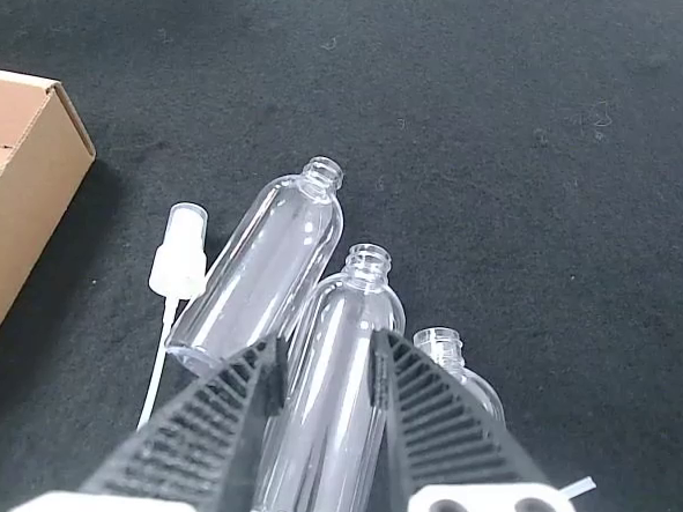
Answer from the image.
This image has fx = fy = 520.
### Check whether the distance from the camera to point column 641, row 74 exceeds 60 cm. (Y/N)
N

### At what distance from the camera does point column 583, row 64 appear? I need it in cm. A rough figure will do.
around 28 cm

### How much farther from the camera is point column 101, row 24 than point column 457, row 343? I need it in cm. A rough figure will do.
around 11 cm

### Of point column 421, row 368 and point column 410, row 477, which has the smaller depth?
point column 410, row 477

